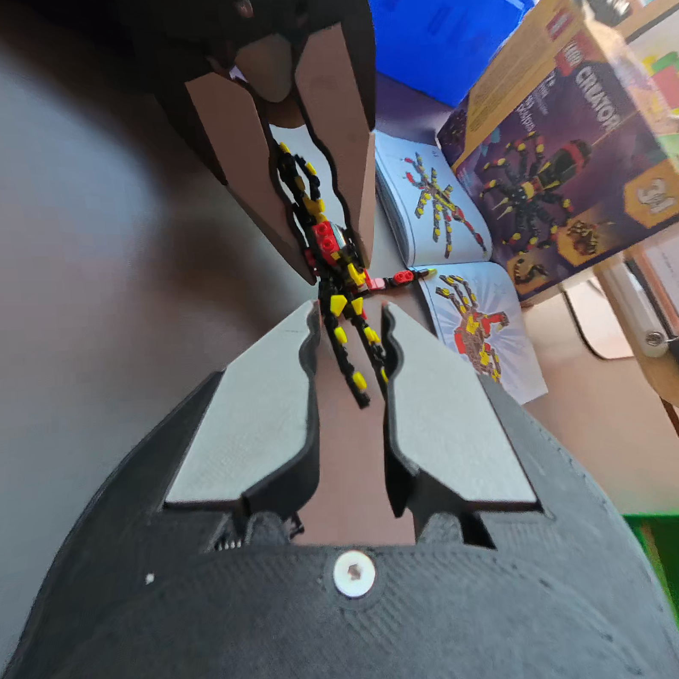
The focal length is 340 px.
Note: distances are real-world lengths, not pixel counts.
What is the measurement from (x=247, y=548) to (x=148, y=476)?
28 millimetres

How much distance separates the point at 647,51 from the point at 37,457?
499mm

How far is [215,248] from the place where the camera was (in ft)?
0.69

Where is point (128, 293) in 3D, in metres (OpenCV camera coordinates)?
(-0.109, -0.024, 0.183)

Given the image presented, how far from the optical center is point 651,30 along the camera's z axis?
0.903ft

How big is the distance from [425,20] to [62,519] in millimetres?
436

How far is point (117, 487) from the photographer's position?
67mm

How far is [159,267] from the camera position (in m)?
0.19

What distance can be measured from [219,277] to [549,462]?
18.9 cm

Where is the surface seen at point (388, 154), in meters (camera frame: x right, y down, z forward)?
(0.044, -0.163, 0.298)

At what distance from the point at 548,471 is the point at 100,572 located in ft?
0.26

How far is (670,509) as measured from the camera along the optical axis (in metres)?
0.31

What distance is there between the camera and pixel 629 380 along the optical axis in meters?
0.36

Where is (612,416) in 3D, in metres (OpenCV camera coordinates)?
(0.264, 0.074, 0.323)

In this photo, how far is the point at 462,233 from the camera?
11.80 inches

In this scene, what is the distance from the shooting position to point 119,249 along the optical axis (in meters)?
0.19

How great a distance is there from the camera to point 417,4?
0.955 feet
